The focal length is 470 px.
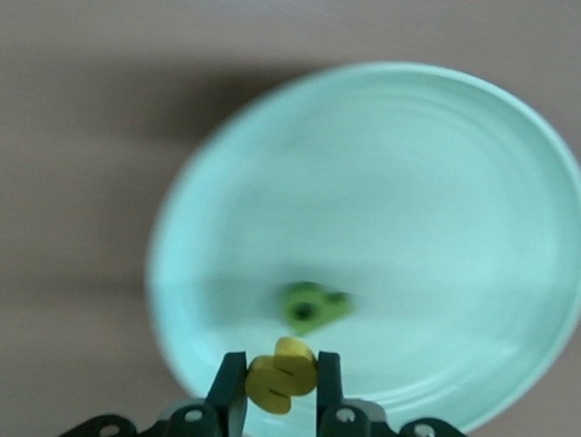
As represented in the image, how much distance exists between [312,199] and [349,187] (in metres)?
0.018

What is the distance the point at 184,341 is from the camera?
0.214m

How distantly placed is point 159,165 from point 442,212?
0.430 feet

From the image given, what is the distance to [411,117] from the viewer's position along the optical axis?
0.196m

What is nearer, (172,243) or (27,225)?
(172,243)

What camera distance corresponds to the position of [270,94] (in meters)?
0.199

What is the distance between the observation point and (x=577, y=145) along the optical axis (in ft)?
0.697

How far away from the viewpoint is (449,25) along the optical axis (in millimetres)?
192

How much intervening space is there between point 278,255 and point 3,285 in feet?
0.432

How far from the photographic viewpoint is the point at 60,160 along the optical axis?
20.6 centimetres

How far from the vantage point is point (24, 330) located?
0.774 ft

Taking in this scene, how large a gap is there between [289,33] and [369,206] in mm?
83

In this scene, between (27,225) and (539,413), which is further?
(539,413)

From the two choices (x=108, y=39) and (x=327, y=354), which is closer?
(x=327, y=354)

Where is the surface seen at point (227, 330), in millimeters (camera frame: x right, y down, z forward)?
(-30, 55, 230)

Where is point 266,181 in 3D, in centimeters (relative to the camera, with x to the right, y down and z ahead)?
(-1.0, -1.6, 20.6)

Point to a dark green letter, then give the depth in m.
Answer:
(313,305), 0.226 m

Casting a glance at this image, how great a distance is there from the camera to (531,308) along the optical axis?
227 millimetres
